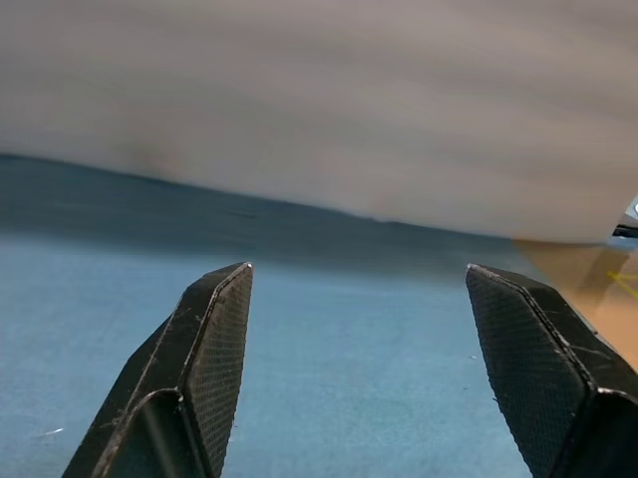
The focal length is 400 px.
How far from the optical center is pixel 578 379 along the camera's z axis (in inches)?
2.38

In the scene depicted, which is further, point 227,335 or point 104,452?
point 227,335

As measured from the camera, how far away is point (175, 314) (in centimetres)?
7.4

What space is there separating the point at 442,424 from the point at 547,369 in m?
0.234

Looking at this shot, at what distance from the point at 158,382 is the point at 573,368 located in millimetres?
65

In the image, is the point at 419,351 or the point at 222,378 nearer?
the point at 222,378

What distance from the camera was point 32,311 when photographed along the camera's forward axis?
1.001ft

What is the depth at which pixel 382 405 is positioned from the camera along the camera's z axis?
27.8 cm

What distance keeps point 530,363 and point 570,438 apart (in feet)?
0.044

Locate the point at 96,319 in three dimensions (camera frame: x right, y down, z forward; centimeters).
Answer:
(-17.0, 6.1, 30.5)

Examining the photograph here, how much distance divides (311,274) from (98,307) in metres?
0.193

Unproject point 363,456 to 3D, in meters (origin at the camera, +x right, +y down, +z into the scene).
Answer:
(0.030, 0.133, 0.242)

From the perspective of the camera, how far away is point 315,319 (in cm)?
34.4

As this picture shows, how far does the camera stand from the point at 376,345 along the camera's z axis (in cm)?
32.9

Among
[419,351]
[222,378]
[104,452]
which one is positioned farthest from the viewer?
[419,351]

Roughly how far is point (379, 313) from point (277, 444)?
0.162m

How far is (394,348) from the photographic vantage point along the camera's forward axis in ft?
1.080

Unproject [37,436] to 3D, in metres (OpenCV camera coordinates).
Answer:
(-0.156, 0.110, 0.221)

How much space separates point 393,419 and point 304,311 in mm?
119

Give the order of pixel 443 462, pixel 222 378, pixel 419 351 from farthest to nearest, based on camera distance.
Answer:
1. pixel 419 351
2. pixel 443 462
3. pixel 222 378

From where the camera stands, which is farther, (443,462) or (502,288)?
(443,462)

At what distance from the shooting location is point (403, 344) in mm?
335

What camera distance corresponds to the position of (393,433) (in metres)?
0.260
